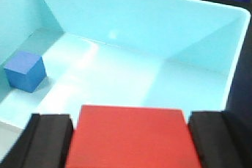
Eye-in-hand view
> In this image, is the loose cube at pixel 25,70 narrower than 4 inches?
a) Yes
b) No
a
